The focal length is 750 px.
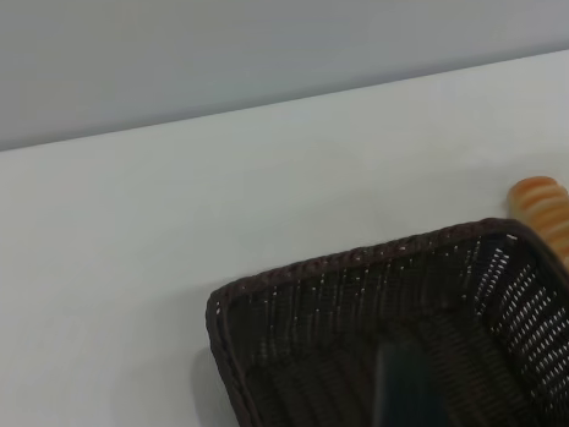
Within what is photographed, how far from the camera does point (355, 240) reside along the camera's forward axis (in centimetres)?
74.5

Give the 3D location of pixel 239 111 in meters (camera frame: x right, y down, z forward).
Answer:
(-0.051, -0.115, 0.851)

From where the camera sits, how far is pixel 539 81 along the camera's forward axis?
3.099 ft

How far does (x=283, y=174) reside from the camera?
0.795 meters

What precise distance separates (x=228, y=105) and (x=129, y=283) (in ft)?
0.866

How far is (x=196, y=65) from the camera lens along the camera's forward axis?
2.592 ft

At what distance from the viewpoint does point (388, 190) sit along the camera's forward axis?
0.796 meters

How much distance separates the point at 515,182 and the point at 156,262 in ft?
1.308

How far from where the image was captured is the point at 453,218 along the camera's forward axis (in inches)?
30.68

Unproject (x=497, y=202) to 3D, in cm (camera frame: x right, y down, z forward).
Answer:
(22.6, -1.2, 80.1)

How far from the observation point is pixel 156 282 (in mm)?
686

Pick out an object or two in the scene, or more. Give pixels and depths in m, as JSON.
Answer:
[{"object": "basket", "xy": [284, 305], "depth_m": 0.603}]

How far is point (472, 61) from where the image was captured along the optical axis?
952 millimetres

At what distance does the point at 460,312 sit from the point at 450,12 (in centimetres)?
36.9

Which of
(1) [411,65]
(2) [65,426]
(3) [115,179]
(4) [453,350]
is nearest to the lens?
(2) [65,426]

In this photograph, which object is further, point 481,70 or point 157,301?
point 481,70

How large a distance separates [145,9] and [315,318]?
0.334m

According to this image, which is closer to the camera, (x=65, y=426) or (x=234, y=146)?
(x=65, y=426)
